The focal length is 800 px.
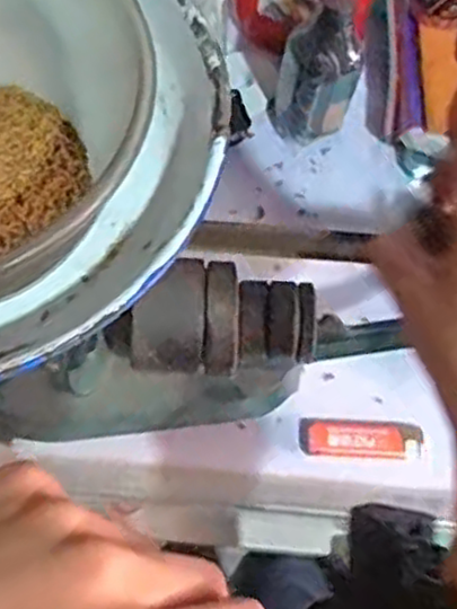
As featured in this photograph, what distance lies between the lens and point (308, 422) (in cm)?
55.6

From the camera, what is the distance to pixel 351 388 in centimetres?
57.3

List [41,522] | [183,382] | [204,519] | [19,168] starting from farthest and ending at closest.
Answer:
1. [204,519]
2. [183,382]
3. [19,168]
4. [41,522]

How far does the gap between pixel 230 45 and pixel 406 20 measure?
146mm

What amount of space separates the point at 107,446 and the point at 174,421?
0.052 meters

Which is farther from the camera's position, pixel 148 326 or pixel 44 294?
pixel 148 326

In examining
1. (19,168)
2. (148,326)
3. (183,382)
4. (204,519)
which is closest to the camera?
(19,168)

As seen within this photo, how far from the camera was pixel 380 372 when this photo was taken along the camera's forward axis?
576 mm

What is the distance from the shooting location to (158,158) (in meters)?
0.374

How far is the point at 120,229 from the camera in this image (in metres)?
0.356

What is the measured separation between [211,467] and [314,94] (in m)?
0.278

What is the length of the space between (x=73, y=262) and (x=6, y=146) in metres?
0.058

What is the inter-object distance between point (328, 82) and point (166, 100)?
8.93 inches

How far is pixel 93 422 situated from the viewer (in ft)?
1.661

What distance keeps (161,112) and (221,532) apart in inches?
23.40

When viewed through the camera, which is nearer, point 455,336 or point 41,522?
point 41,522

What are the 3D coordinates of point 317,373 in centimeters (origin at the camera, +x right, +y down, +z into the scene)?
(6.2, 4.8, 57.1)

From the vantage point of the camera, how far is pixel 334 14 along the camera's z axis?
1.774ft

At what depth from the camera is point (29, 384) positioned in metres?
0.499

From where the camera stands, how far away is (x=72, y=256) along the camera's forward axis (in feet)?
1.131

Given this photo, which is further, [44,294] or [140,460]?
[140,460]

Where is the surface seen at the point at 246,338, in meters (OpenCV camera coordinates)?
(0.010, 0.019, 0.460)

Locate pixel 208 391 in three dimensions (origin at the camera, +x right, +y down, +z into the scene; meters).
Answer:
(-0.013, 0.055, 0.513)
